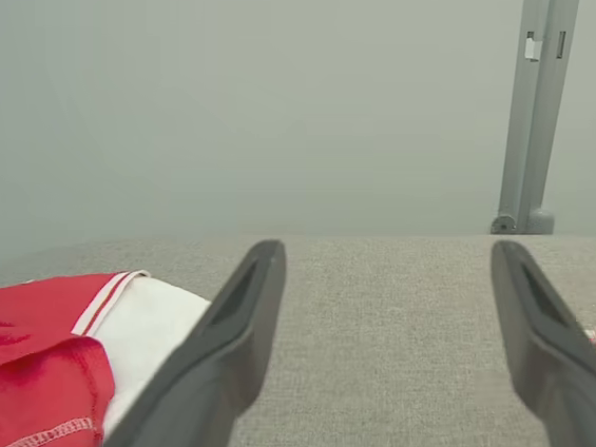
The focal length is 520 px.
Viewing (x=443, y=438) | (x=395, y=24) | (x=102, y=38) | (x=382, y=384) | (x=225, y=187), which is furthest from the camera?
(x=225, y=187)

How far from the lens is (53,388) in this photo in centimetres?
29.0

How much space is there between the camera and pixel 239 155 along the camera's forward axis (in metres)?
0.757

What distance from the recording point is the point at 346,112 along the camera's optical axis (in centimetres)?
70.5

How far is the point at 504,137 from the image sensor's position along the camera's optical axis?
69.1cm

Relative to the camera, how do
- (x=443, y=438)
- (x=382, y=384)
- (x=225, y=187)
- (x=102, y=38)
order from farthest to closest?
(x=225, y=187) > (x=102, y=38) > (x=382, y=384) > (x=443, y=438)

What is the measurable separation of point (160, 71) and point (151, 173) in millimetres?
152

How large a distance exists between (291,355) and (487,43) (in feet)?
1.669

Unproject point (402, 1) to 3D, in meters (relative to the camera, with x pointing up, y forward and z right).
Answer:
(0.277, 0.629, 0.130)

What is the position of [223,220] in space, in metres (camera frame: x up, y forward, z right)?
(0.004, 0.811, -0.111)

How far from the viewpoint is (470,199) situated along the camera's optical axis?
0.740 m

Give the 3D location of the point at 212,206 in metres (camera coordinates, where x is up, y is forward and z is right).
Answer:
(0.026, 0.801, -0.125)

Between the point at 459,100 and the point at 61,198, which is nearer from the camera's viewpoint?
the point at 459,100

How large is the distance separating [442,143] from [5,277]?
0.532 meters

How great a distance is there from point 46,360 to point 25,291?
4.15 inches

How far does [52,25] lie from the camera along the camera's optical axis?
70.6 cm

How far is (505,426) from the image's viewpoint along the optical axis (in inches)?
10.13

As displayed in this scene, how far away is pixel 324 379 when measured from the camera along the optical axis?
0.303 metres

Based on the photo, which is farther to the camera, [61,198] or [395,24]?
[61,198]

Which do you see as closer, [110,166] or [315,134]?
[315,134]

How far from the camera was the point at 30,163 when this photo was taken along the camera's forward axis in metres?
0.807

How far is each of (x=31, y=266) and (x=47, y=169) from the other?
0.372 meters

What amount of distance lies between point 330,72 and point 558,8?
302 mm
